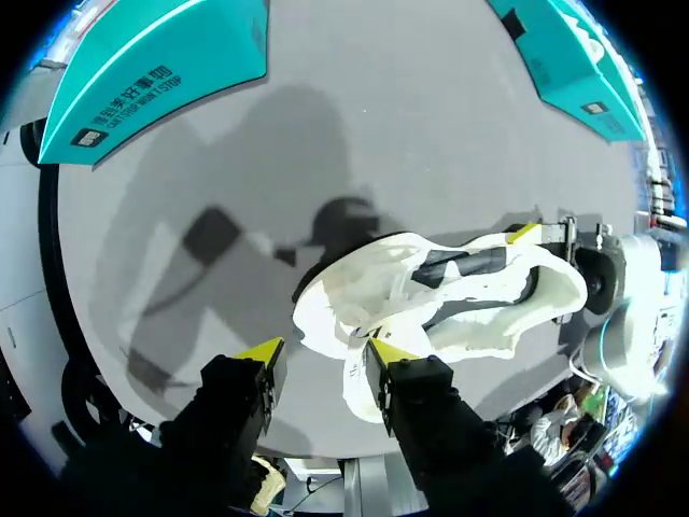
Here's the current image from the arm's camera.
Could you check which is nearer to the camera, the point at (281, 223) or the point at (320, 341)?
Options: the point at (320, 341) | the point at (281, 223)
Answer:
the point at (320, 341)
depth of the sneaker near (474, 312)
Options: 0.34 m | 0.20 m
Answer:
0.20 m
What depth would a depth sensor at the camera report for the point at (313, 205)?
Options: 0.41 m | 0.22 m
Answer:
0.22 m
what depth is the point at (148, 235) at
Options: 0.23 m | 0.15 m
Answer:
0.23 m
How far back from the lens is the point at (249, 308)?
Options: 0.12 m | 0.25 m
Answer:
0.25 m
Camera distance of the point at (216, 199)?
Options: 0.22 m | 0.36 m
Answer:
0.22 m
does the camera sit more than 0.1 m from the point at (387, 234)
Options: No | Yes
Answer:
Yes
